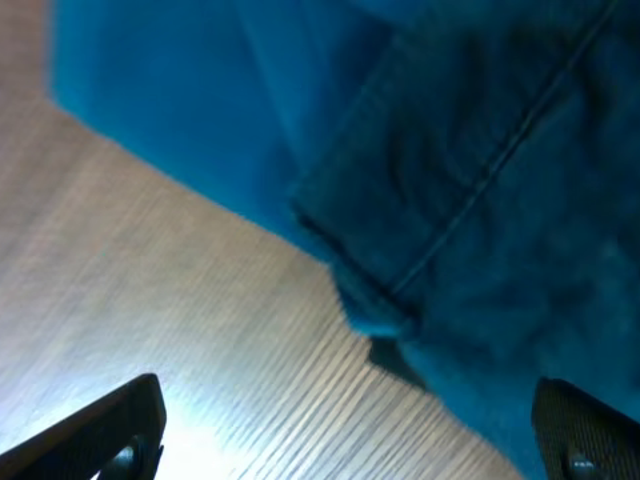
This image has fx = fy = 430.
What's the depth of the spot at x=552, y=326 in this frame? That's 13.6 centimetres.
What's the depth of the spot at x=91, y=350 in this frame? That's 16.3 centimetres.
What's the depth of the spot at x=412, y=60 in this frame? That's 13.2 centimetres.
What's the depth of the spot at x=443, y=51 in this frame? That's 13.1 centimetres.
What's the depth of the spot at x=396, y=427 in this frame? That's 15.3 centimetres.
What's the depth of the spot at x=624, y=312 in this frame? That's 13.2 centimetres.
